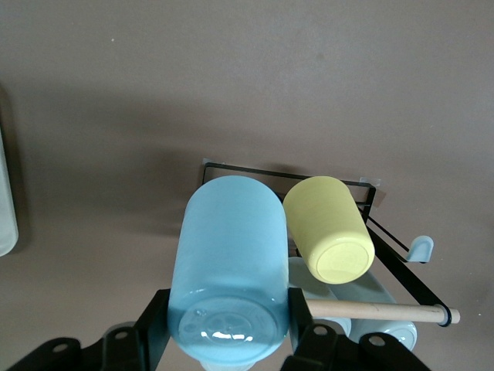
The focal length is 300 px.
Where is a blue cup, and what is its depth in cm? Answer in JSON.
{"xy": [229, 270], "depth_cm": 12.8}
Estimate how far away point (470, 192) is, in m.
0.44
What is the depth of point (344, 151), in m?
0.39
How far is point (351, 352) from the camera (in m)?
0.11
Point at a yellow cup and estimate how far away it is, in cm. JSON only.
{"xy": [330, 229], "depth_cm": 23.9}
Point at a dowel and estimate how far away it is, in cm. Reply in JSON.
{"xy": [378, 310], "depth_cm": 24.8}
